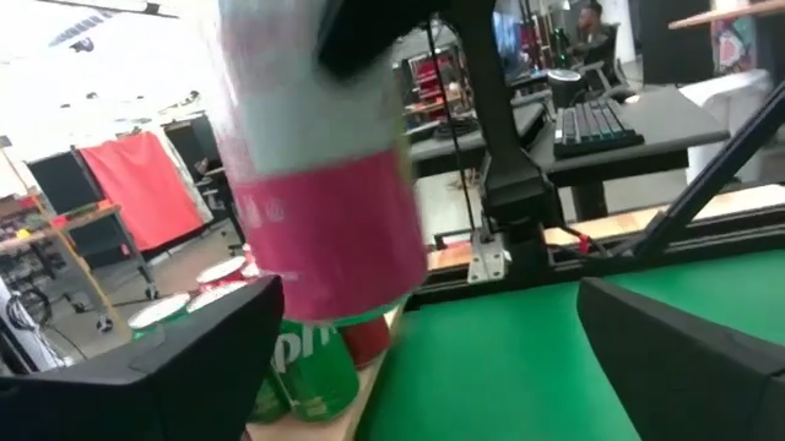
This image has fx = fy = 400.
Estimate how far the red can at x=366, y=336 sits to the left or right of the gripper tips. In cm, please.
Left 4.0 centimetres
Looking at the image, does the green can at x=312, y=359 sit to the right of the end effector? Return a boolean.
False
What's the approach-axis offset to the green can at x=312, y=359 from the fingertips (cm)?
16.5 centimetres
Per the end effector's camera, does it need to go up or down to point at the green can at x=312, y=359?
Down
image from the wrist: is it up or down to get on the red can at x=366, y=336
Down
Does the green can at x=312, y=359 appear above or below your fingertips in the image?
Below
